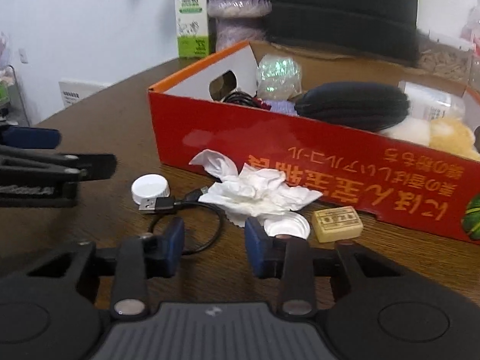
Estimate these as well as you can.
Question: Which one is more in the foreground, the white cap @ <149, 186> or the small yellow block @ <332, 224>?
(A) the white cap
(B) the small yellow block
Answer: B

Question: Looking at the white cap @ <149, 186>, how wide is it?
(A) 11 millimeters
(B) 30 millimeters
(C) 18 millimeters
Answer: B

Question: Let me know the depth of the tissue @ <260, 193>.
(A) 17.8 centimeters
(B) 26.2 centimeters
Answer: A

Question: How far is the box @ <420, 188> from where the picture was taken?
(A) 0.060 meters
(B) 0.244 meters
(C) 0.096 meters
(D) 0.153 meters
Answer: D

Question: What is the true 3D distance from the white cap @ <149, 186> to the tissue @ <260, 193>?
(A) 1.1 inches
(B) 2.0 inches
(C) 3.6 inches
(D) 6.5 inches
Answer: C

